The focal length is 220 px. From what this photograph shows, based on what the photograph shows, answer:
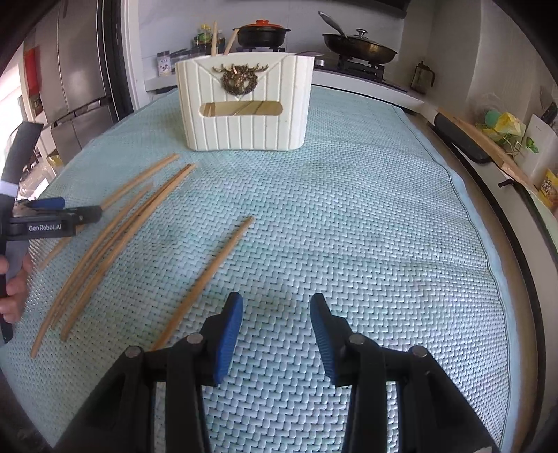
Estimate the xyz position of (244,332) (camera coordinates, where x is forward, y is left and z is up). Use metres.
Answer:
(0.125, 0.020, -0.057)

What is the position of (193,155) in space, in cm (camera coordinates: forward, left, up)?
(25.3, 10.9, 11.4)

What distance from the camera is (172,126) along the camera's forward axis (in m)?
0.321

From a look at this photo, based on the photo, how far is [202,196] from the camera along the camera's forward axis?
198 mm

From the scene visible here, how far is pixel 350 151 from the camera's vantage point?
0.892ft

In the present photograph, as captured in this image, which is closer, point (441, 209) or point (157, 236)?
point (157, 236)

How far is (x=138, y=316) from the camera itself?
0.401ft

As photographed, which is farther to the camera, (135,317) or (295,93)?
(295,93)

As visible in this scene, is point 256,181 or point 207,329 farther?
point 256,181

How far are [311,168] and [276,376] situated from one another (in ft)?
0.694

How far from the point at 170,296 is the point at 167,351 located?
0.242ft

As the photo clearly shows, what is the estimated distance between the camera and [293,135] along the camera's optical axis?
242mm

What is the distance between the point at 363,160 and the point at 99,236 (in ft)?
1.085

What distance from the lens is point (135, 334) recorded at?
0.372 feet

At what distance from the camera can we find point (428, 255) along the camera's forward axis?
16.9 centimetres

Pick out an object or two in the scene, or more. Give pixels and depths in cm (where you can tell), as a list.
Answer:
- fridge (70, 70)
- holder (244, 105): 20.8 cm
- black pot (263, 33)
- pan (359, 48)
- dark tray (464, 139)

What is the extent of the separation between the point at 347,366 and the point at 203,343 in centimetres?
5.3

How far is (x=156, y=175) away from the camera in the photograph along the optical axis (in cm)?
22.6
